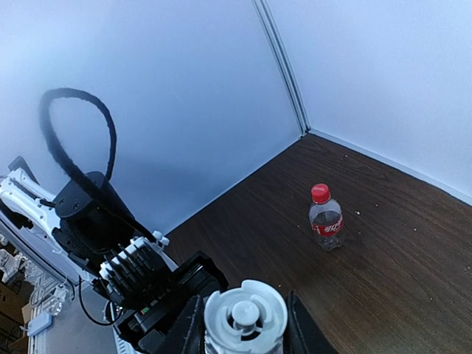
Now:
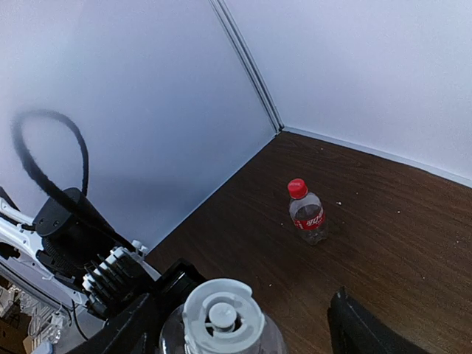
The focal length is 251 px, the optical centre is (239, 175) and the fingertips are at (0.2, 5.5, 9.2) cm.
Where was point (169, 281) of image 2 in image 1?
[186, 273]
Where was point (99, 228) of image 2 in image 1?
[121, 217]
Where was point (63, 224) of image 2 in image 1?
[83, 208]
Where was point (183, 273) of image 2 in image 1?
[200, 266]
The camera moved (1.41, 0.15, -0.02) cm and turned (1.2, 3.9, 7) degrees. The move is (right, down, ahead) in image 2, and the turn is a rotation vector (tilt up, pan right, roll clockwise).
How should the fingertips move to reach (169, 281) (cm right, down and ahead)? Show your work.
In image 1: (186, 273)
Lens distortion: too large to triangulate
Depth by eye ≈ 18.2 cm
Right of the camera ≈ -5.5 cm
Down from the camera ≈ 8.4 cm
Offset = (right, down, depth) - fingertips = (-5.5, 8.4, 18.2) - (0.2, 5.5, 9.2) = (-5.7, 2.9, 9.0) cm
Between the fingers? no
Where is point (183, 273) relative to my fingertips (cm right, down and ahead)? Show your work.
In image 1: (200, 266)
Lens distortion: too large to triangulate
Depth by eye ≈ 18.8 cm
Right of the camera ≈ -4.5 cm
Down from the camera ≈ 7.9 cm
Offset = (right, down, depth) - fingertips = (-4.5, 7.9, 18.8) - (0.2, 5.5, 9.2) = (-4.7, 2.4, 9.6) cm
Between the fingers? no
